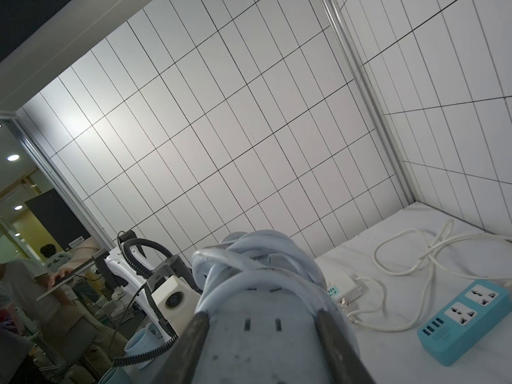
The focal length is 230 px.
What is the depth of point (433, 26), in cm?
42.0
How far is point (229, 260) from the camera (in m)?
0.126
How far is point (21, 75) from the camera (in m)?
1.998
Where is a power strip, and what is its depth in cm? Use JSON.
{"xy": [472, 314], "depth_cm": 38.5}
